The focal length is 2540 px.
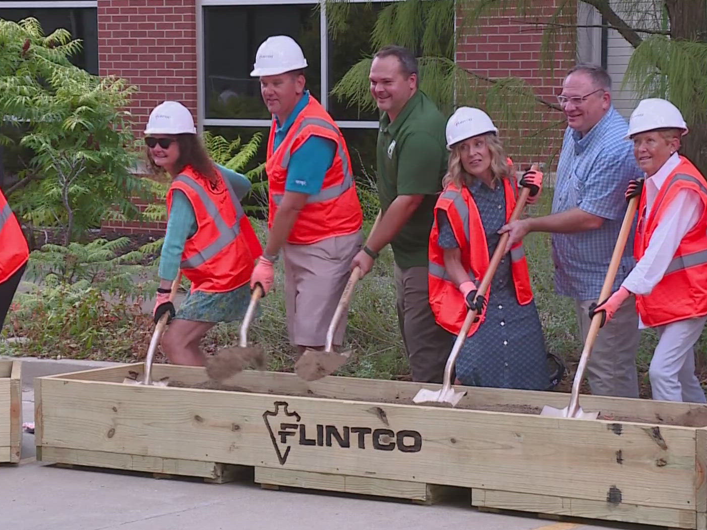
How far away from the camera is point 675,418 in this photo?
11209mm

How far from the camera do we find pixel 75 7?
93.2 ft

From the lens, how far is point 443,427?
11027mm

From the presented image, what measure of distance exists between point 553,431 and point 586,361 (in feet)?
2.52

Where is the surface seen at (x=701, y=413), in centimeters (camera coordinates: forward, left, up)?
(1093, -150, -64)

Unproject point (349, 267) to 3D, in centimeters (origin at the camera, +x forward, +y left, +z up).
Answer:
(1335, 2, -1)

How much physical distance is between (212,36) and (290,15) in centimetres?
119

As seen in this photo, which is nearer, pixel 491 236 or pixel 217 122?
pixel 491 236

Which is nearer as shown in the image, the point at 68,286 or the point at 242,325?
the point at 242,325

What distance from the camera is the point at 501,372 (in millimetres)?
12304

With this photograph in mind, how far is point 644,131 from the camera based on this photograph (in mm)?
11289

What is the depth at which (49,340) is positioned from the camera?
18029mm

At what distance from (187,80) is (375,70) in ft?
46.9

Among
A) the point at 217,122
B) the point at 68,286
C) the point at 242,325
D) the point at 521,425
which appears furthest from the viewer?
the point at 217,122

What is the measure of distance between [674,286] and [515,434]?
1.17 metres

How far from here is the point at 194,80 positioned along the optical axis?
2693cm

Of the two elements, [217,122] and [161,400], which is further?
[217,122]

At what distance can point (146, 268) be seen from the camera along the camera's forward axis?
1962 cm

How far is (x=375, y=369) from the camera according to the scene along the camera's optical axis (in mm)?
15851

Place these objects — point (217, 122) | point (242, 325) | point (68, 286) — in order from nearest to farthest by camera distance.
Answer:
point (242, 325), point (68, 286), point (217, 122)

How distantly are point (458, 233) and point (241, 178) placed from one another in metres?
2.45

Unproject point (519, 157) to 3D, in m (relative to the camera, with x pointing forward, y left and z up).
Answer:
(15.32, -1.00, 0.65)

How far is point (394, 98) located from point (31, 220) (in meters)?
13.2
